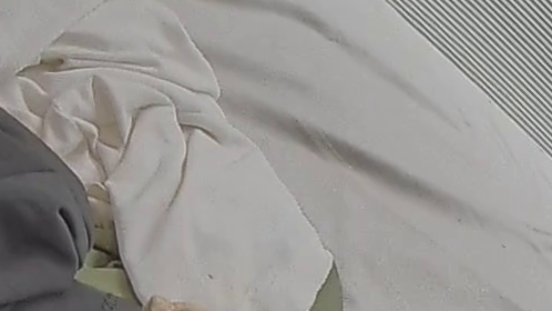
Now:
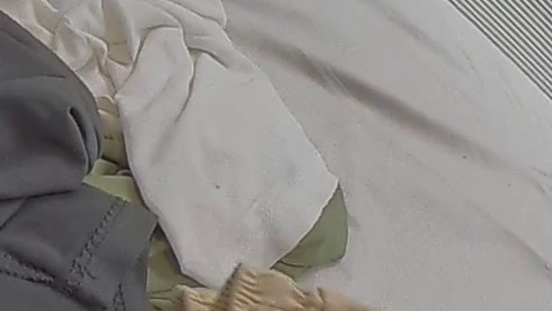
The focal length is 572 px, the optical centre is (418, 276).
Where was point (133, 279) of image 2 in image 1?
out of view
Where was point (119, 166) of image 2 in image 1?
[110, 256]
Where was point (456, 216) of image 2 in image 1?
[451, 284]
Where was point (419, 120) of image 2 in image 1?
[414, 184]
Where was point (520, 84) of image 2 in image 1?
[513, 137]
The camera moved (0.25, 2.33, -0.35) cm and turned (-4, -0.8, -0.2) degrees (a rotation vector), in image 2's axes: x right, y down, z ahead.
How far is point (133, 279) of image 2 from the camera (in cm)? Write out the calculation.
Match in image 1: out of view, so can't triangulate
Estimated depth ~ 21.0 cm
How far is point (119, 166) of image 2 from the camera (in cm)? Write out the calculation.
Match in image 1: (110, 256)
Lens distortion: too large to triangulate
Estimated depth ~ 23.1 cm
